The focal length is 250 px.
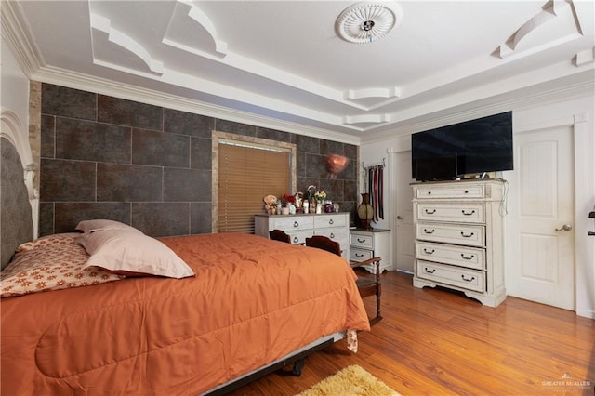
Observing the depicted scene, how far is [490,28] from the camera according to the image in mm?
2217

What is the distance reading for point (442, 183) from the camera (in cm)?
334

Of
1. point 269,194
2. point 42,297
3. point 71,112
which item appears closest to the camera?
point 42,297

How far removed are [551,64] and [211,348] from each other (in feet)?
13.0

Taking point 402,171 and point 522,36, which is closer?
point 522,36

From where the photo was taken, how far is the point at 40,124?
238cm

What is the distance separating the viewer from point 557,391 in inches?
63.9

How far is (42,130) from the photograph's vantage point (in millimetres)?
2385

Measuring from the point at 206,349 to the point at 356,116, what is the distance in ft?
12.7

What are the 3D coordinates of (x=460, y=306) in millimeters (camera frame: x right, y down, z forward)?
(1912, 1269, 2938)

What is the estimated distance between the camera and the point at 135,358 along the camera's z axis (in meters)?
1.11

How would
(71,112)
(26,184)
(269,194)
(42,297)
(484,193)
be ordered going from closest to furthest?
(42,297) < (26,184) < (71,112) < (484,193) < (269,194)

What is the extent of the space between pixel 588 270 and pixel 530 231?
60 cm

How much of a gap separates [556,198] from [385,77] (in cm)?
246

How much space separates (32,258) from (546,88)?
4744 millimetres

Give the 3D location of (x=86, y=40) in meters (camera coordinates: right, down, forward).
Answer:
(-1.67, -1.25, 1.98)

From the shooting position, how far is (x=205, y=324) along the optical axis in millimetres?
1285

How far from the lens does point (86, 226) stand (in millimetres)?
1997

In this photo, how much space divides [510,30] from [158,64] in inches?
131

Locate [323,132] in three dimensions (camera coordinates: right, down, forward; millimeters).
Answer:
(479, -1185, 4531)

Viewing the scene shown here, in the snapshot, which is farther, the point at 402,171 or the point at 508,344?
the point at 402,171

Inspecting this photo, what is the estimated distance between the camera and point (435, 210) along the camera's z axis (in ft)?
11.3

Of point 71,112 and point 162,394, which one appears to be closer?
point 162,394
